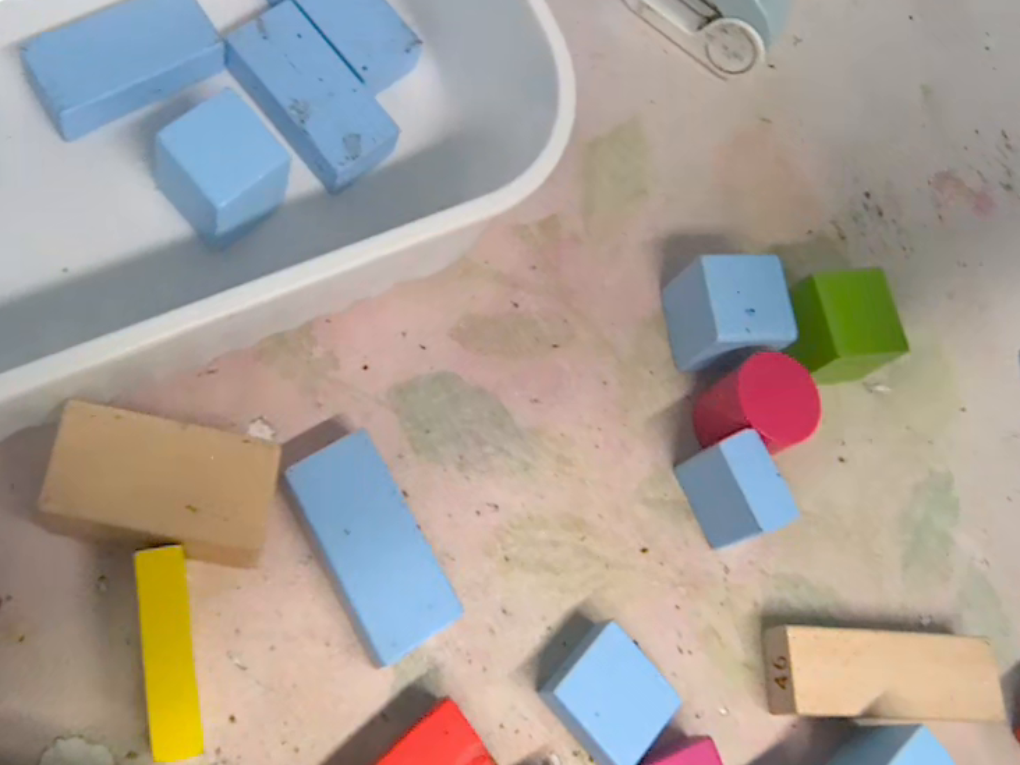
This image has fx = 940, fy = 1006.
If this image were displayed normally, would the wooden block near <141, 478> show up on the right or left half?
Left.
Assuming x increases rightward, does the blue block near <346, 495> have a larger x-coordinate than the image's centre pixel?
No.
If this photo were rotated 90 degrees clockwise, would the wooden block near <141, 478> be below or above the blue block near <346, 495>?
Above.
